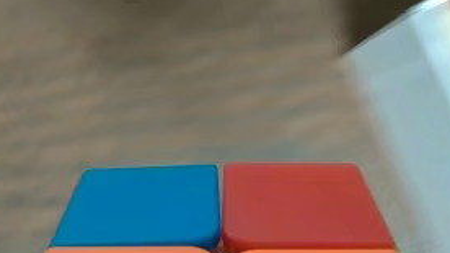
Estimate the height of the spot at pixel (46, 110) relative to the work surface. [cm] 0.0 cm
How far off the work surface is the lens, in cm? 26.9 cm
